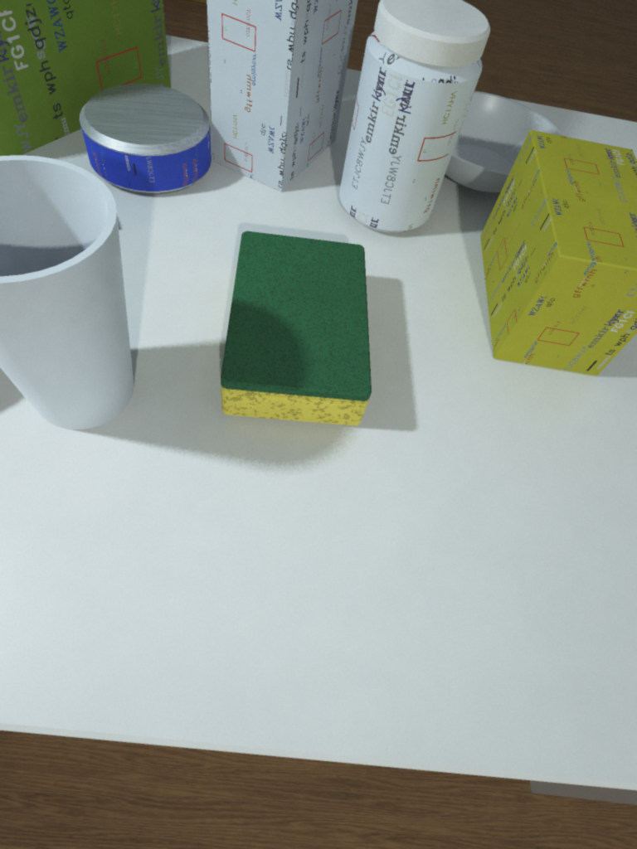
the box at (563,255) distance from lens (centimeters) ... 25.4
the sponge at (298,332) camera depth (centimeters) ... 27.1
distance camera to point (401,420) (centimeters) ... 28.6
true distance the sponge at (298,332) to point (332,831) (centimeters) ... 74.2
